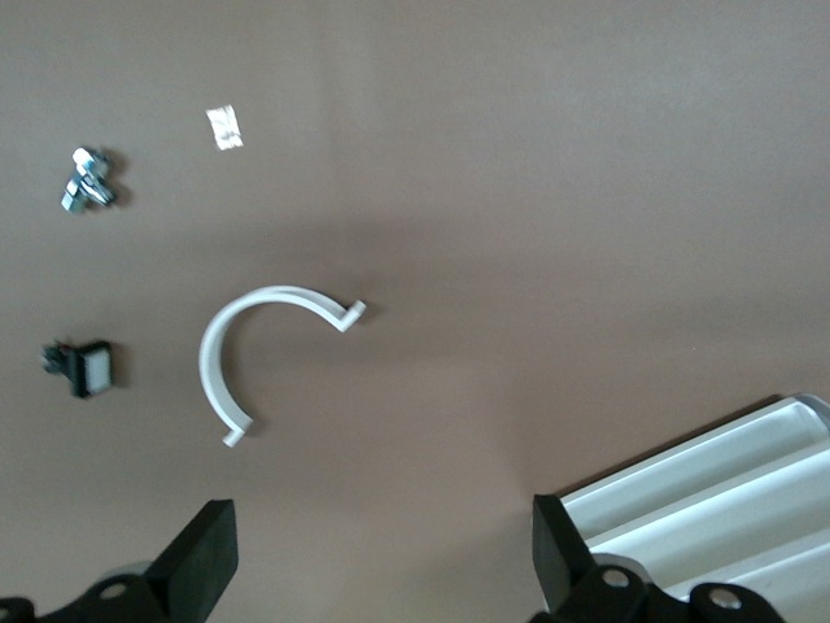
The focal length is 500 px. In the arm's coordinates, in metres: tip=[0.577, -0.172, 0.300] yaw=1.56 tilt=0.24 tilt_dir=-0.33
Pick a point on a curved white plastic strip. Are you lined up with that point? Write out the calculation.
Curved white plastic strip: pixel (339, 317)
Spot straight below the gripper: (433, 280)
Error right in the picture ≈ -0.084 m
Error up in the picture ≈ -0.029 m
Picture right, in the arm's axes = (cos(yaw), sin(yaw)) = (cos(1.56), sin(1.56)) = (0.011, 1.000)
Picture up, in the arm's axes = (-sin(yaw), cos(yaw)) = (-1.000, 0.011)
Move = error right · picture right + error up · picture up = -0.084 · (0.011, 1.000) + (-0.029) · (-1.000, 0.011) = (0.028, -0.084) m
Goal = tip + move = (0.577, -0.172) + (0.028, -0.084) = (0.605, -0.256) m
Length of the move = √(0.028² + (-0.084)²) = 0.089 m
Lined up (within 0.02 m)? 0.089 ≥ 0.02, so no
